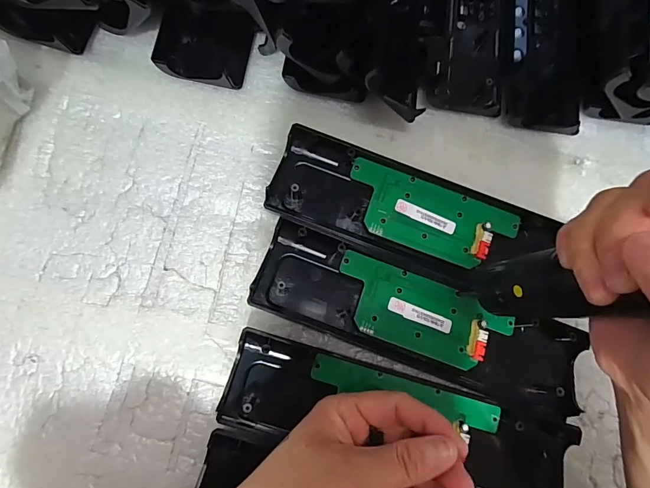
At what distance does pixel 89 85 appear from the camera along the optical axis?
0.987 ft

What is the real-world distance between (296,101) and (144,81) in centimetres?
12.5

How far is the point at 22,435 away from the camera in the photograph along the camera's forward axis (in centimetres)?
25.3

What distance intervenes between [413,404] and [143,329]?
0.19m

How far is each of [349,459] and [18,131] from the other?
0.33m

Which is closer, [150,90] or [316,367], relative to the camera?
[316,367]

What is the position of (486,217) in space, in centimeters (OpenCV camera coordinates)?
(12.5, -2.1, 29.1)

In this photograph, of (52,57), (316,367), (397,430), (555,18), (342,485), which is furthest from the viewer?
(555,18)

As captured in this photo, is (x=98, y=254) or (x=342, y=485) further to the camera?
(x=98, y=254)

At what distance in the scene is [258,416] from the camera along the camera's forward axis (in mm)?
267

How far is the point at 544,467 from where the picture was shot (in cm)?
27.4

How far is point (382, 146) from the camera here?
1.011 feet

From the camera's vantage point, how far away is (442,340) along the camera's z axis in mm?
275

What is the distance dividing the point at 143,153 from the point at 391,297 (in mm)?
223

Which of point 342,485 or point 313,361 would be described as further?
point 313,361

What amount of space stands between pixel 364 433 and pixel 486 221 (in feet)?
0.59

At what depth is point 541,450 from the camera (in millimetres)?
277

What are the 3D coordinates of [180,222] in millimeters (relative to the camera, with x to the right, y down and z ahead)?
(-111, -17, 288)

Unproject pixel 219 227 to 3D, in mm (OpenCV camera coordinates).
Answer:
(-81, -13, 290)

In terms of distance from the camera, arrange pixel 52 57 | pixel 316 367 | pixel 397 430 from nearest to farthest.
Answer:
pixel 397 430
pixel 316 367
pixel 52 57

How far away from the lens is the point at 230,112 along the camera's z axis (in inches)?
12.04

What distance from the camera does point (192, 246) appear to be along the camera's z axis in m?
0.28

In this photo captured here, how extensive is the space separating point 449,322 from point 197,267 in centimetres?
19.3
